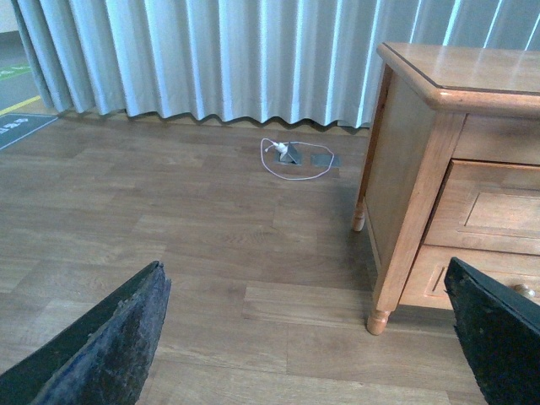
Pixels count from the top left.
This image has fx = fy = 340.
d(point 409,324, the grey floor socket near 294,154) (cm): 91.8
